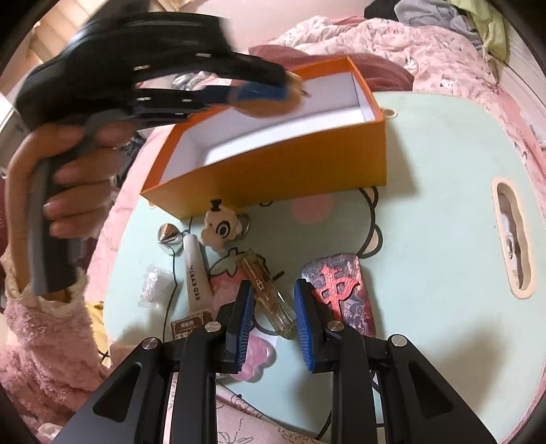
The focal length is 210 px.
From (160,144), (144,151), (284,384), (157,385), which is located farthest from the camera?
(144,151)

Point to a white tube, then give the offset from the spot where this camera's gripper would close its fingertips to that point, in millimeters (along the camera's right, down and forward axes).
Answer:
[196,273], offset (-75, 4, 61)

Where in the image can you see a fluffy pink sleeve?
(44,342)

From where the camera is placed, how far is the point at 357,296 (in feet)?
0.38

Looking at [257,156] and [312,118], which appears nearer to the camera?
[257,156]

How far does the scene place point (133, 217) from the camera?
13.98 inches

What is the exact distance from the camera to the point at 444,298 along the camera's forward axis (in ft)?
0.35

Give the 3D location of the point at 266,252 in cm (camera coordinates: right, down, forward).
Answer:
(-0.6, 1.8, 18.4)

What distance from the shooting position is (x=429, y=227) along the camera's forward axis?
130 millimetres

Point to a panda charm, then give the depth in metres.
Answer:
(222, 227), 0.192 metres

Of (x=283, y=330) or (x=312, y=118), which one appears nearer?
(x=283, y=330)

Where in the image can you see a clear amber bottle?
(270,294)

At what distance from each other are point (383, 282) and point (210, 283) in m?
0.15

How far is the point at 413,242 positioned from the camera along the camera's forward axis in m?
0.13

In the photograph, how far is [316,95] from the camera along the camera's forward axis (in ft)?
0.72

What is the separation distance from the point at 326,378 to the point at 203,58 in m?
0.23

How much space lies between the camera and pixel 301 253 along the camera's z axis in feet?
0.56

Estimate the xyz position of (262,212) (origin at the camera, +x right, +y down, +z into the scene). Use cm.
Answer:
(-1.0, -1.9, 20.5)

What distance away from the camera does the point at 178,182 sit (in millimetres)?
183

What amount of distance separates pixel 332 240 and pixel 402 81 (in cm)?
35.9

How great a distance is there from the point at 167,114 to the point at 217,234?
0.390 feet

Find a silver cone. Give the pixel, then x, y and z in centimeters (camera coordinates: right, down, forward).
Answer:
[169, 234], at (-11.5, 0.3, 21.4)
